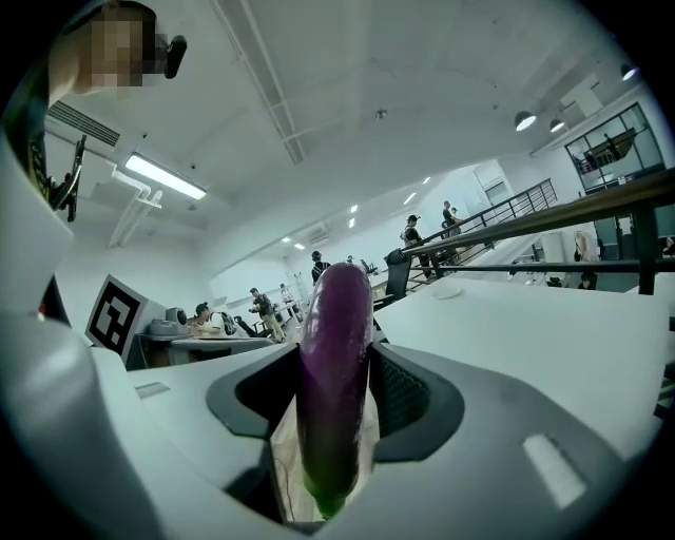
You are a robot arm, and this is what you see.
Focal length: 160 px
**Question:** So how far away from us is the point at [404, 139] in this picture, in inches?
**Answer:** 103.4 in

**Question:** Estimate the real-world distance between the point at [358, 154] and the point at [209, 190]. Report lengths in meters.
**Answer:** 2.879 m

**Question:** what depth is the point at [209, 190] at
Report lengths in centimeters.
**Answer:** 225.2 cm

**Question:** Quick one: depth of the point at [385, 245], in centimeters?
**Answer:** 571.4 cm

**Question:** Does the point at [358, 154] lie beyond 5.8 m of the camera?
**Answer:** nope

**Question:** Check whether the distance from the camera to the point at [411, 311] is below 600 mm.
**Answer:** nope

